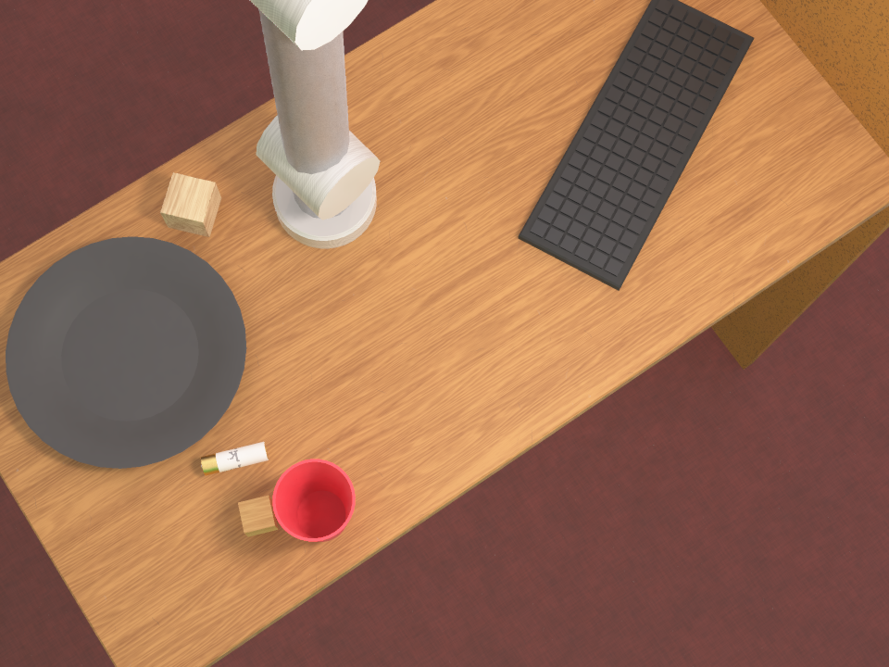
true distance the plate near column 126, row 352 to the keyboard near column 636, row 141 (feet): 2
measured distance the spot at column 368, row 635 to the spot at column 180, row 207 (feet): 3
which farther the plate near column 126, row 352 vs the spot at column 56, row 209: spot at column 56, row 209
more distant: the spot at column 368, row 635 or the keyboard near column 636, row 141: spot at column 368, row 635
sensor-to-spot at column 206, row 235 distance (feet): 5
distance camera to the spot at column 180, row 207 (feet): 5
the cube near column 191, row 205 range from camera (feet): 5
